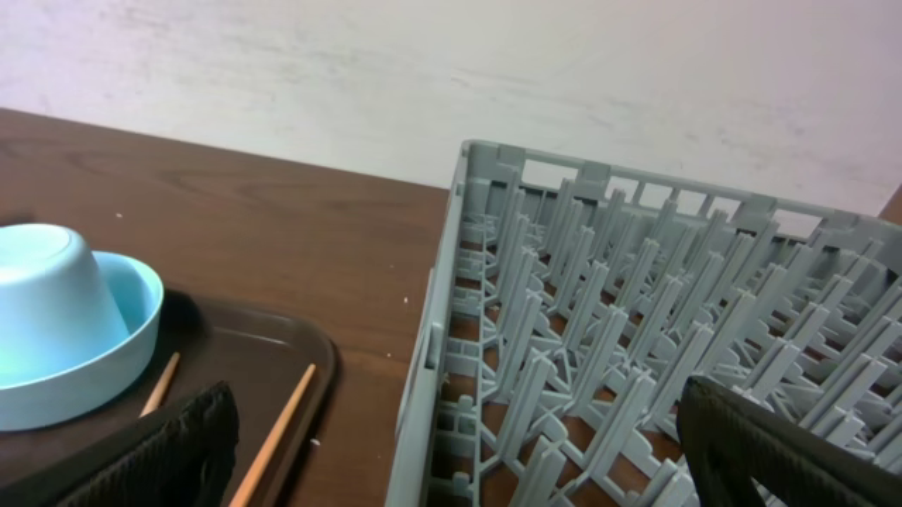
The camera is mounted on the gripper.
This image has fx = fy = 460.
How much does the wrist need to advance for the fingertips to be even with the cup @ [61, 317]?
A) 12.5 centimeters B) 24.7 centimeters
A
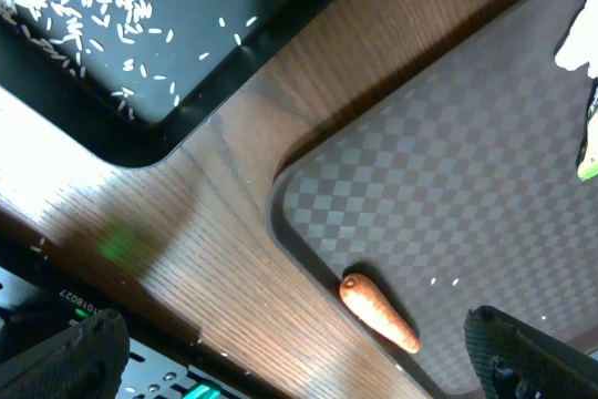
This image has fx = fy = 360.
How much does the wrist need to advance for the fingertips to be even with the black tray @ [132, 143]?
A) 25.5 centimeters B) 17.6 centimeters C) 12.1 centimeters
C
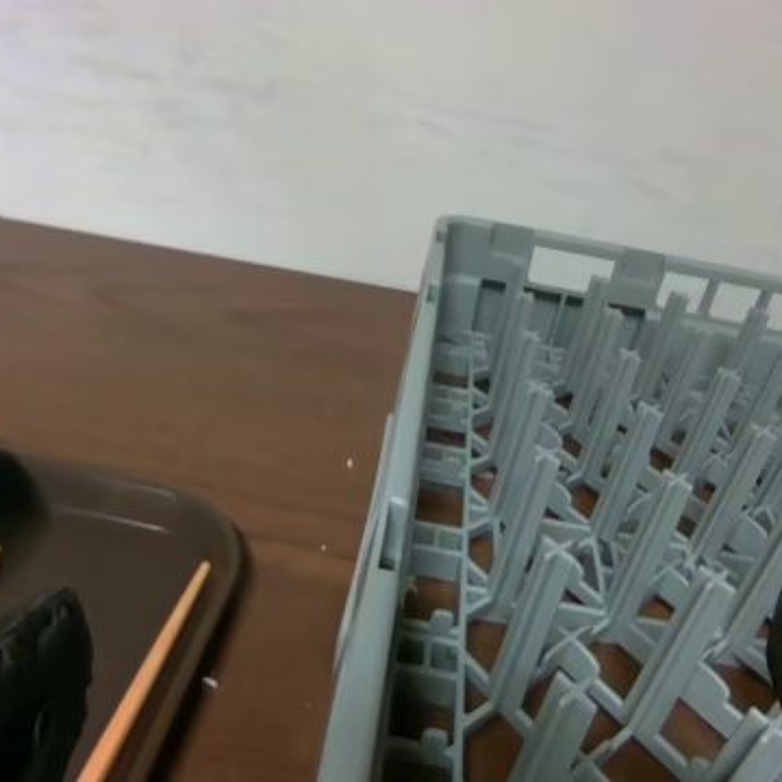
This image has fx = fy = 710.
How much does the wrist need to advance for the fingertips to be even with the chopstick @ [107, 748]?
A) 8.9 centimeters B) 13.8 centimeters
A
